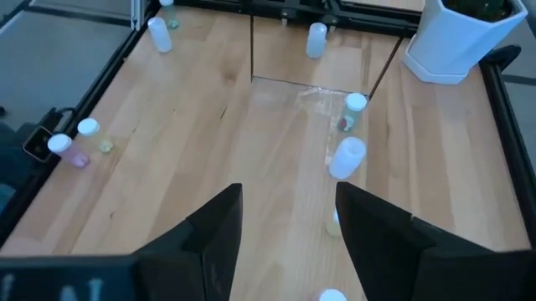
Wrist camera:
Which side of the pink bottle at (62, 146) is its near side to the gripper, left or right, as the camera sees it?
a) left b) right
b
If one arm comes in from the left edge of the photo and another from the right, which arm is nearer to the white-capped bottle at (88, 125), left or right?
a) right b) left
b
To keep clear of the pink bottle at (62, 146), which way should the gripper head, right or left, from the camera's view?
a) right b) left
a
